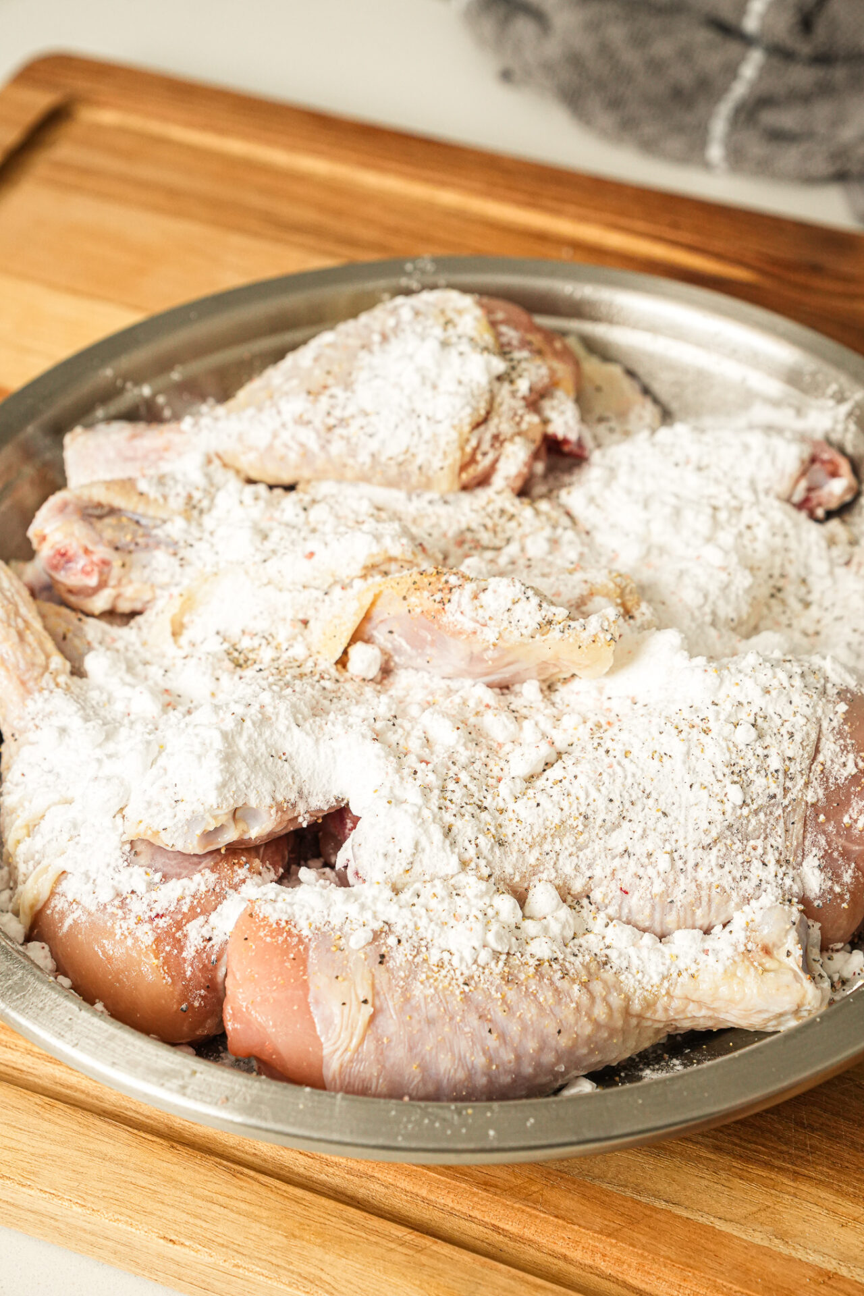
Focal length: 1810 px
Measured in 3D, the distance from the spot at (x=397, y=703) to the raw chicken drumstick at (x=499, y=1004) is 0.081 metres.
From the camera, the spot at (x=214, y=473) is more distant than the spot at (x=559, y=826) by 0.079 metres.
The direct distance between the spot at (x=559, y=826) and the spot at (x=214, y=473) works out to 0.145 metres.
